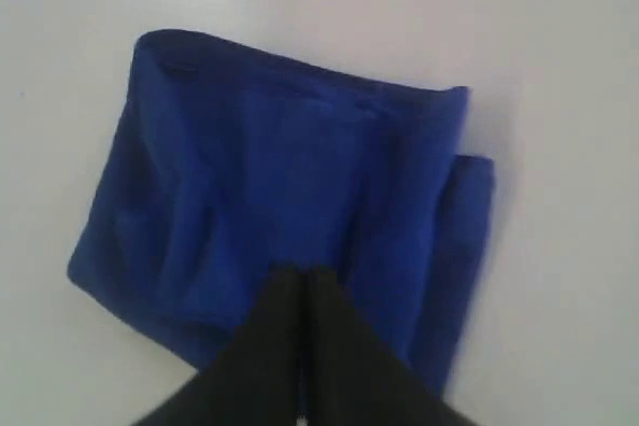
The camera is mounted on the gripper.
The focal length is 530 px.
From the fingertips, the distance to the blue towel seen at (255, 159) comes to 165 mm.
